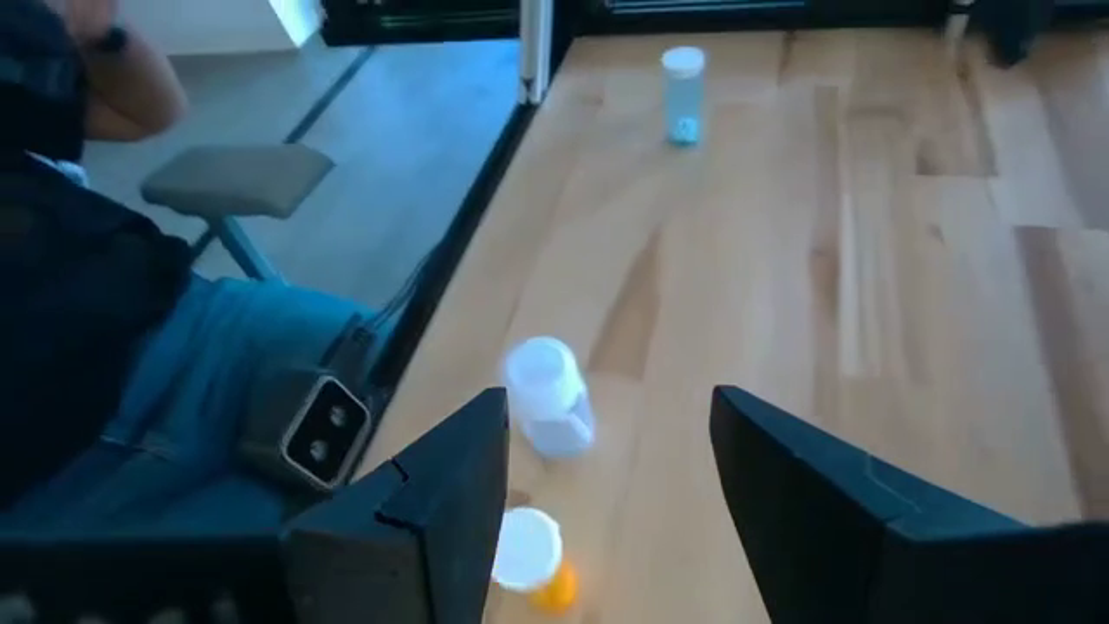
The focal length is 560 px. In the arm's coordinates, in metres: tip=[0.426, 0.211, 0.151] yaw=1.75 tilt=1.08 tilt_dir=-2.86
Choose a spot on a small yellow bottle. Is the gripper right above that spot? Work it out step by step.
Small yellow bottle: at (532, 572)
Going straight down, the gripper lands at: (666, 607)
Offset right in the picture ≈ -0.041 m
Offset up in the picture ≈ -0.002 m
Picture right, in the arm's axes = (cos(yaw), sin(yaw)) = (cos(1.75), sin(1.75)) = (-0.178, 0.984)
Picture up, in the arm's axes = (-sin(yaw), cos(yaw)) = (-0.984, -0.178)
Move = offset right × picture right + offset up × picture up = -0.041 × (-0.178, 0.984) + (-0.002) × (-0.984, -0.178) = (0.009, -0.040) m
New position = tip + move = (0.426, 0.211) + (0.009, -0.040) = (0.435, 0.171) m
Distance to move = √(0.009² + (-0.040)²) = 0.041 m
Lined up (within 0.02 m)? 0.041 ≥ 0.02, so no
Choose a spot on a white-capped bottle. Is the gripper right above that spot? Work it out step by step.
White-capped bottle: at (544, 383)
Going straight down, the gripper lands at: (666, 607)
Offset right in the picture ≈ -0.039 m
Offset up in the picture ≈ 0.072 m
Picture right, in the arm's axes = (cos(yaw), sin(yaw)) = (cos(1.75), sin(1.75)) = (-0.178, 0.984)
Picture up, in the arm's axes = (-sin(yaw), cos(yaw)) = (-0.984, -0.178)
Move = offset right × picture right + offset up × picture up = -0.039 × (-0.178, 0.984) + 0.072 × (-0.984, -0.178) = (-0.064, -0.051) m
New position = tip + move = (0.426, 0.211) + (-0.064, -0.051) = (0.362, 0.160) m
Distance to move = √((-0.064)² + (-0.051)²) = 0.082 m
Lined up (within 0.02 m)? 0.082 ≥ 0.02, so no
